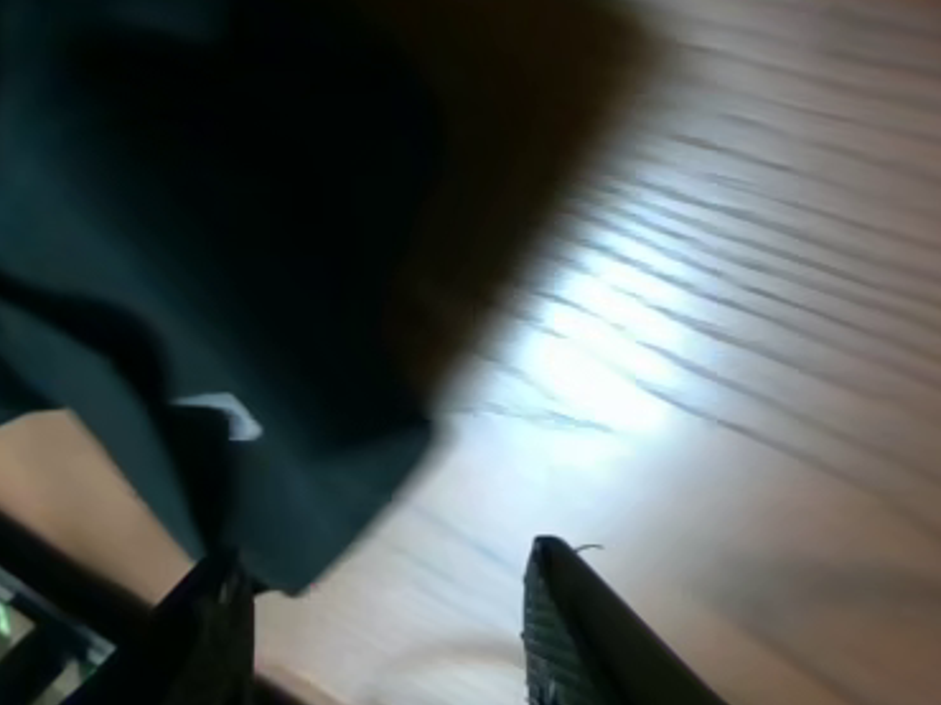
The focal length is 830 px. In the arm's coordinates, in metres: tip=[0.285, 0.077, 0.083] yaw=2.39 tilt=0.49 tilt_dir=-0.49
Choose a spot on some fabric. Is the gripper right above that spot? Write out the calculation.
Fabric: at (54, 156)
Going straight down, the gripper lands at: (605, 251)
Gap right in the picture ≈ -0.080 m
Gap up in the picture ≈ 0.027 m
Picture right, in the arm's axes = (cos(yaw), sin(yaw)) = (cos(2.39), sin(2.39)) = (-0.731, 0.683)
Picture up, in the arm's axes = (-sin(yaw), cos(yaw)) = (-0.683, -0.731)
Move = gap right × picture right + gap up × picture up = -0.080 × (-0.731, 0.683) + 0.027 × (-0.683, -0.731) = (0.040, -0.074) m
Target = tip + move = (0.285, 0.077) + (0.040, -0.074) = (0.325, 0.003) m
Distance to move = √(0.040² + (-0.074)²) = 0.084 m
Lined up (within 0.02 m)? 0.084 ≥ 0.02, so no
